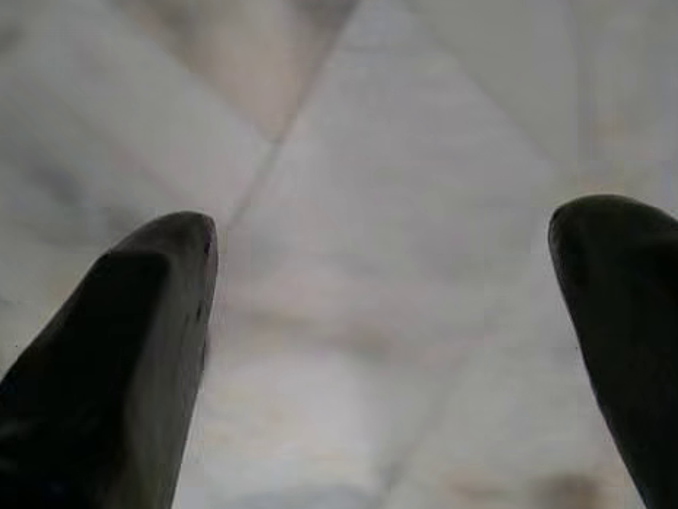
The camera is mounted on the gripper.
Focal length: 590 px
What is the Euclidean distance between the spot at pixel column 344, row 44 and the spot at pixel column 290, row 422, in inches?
16.7 inches
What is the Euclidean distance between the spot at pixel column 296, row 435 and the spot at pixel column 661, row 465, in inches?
24.6 inches
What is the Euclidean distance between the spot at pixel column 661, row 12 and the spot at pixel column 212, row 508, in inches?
34.1 inches
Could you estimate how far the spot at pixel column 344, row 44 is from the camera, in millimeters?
639 millimeters
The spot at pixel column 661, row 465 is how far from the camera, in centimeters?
7.4 centimeters
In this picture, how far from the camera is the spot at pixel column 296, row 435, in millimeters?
668 millimeters
